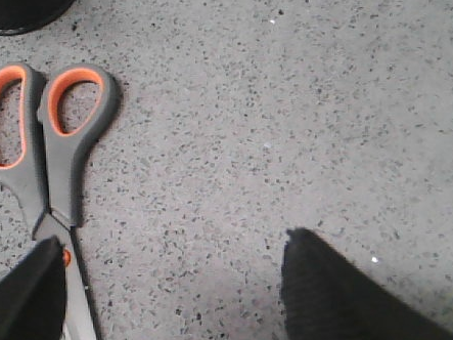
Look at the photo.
Is the scissors on the gripper's right or left side? -> The answer is left.
depth of the scissors
Use metres. -> 0.251 m from the camera.
